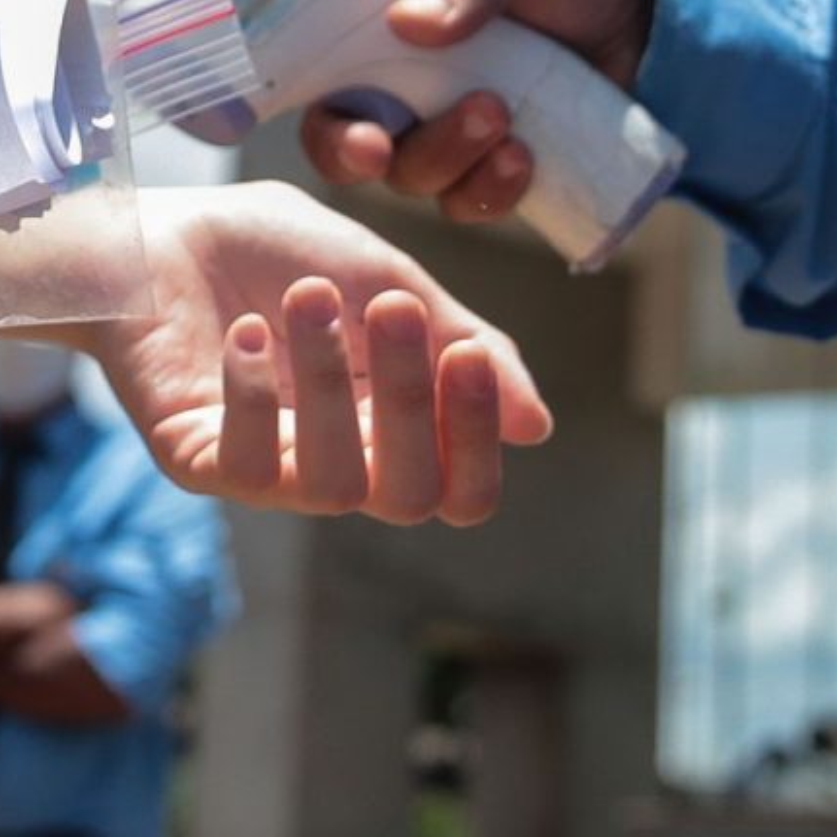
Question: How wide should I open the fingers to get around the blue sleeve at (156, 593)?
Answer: about 0.17m

